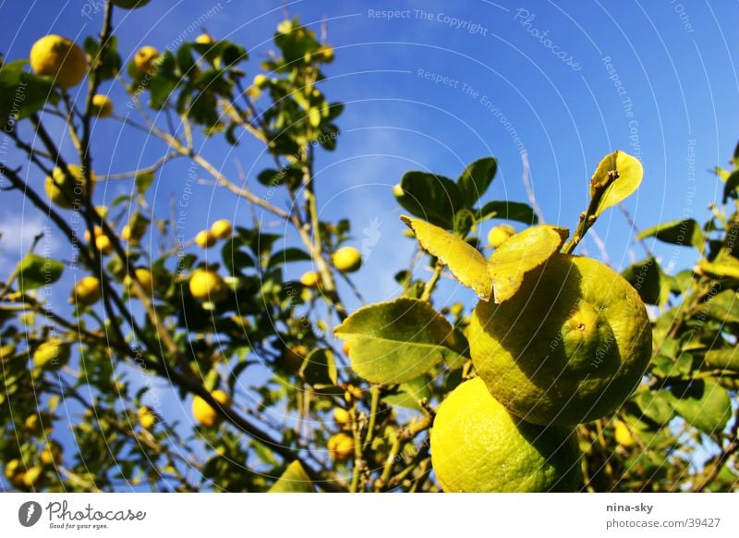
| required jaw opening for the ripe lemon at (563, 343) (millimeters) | 68 |
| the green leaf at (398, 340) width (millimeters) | 38 |
